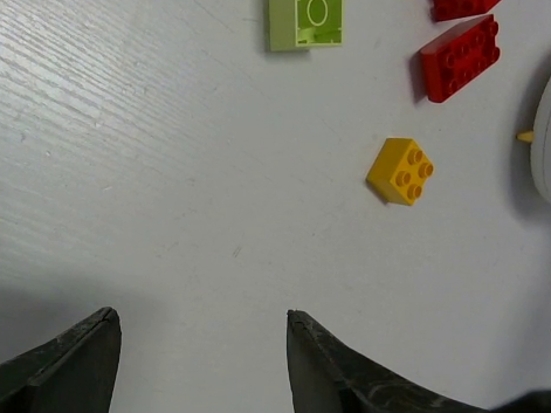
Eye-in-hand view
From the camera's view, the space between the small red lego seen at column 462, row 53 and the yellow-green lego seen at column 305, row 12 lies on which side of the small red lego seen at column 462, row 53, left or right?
left
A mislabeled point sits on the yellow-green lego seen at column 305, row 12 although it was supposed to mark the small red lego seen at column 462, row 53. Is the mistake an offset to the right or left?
left
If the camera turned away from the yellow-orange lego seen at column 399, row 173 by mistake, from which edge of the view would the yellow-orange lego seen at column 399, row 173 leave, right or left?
right
